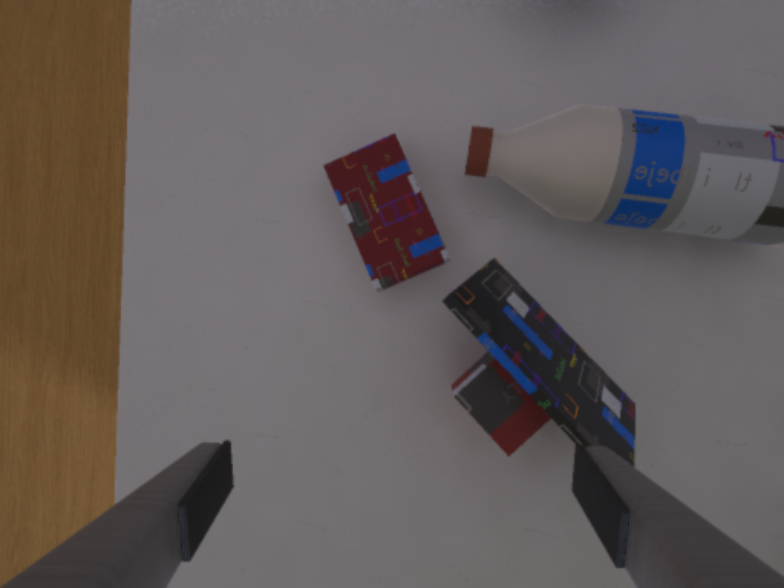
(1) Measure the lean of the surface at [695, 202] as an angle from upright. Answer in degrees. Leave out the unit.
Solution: 46
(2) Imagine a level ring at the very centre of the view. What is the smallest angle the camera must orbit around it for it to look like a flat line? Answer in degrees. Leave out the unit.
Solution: 83
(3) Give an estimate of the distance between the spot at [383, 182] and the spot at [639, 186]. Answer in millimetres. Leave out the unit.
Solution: 154
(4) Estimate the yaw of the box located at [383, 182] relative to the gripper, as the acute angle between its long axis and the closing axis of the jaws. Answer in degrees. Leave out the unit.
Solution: 67
